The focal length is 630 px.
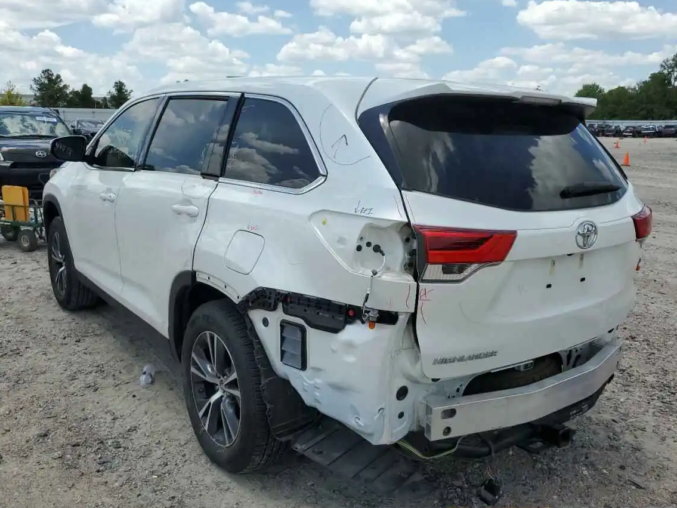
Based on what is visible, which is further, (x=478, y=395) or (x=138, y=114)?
(x=138, y=114)

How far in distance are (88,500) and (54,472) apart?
0.36m

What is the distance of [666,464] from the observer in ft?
11.3

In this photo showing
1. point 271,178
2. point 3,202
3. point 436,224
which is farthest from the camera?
point 3,202

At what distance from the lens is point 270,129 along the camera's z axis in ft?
10.2

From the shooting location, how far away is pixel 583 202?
283cm

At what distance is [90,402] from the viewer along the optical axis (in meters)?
4.13

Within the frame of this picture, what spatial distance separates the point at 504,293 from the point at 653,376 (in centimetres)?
268

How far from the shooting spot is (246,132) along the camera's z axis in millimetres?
3283

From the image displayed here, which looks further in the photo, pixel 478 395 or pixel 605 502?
pixel 605 502

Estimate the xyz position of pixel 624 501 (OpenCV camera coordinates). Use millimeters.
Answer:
(1454, 1257, 3134)

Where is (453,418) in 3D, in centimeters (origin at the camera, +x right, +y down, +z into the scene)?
(46, 67, 251)

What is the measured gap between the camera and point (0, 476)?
329 cm

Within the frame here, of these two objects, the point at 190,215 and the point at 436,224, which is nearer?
the point at 436,224

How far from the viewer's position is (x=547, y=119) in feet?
9.91

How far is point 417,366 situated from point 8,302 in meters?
5.20

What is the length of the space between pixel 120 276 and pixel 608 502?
334 cm

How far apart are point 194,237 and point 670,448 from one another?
2979 mm

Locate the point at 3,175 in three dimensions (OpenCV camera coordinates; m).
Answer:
(-5.67, -1.32, 10.68)

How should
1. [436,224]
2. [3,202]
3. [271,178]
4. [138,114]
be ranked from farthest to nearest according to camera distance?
1. [3,202]
2. [138,114]
3. [271,178]
4. [436,224]

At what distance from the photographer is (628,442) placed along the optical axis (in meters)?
3.68

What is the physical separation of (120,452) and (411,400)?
1.91m

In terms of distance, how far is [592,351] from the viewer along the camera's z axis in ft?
10.4
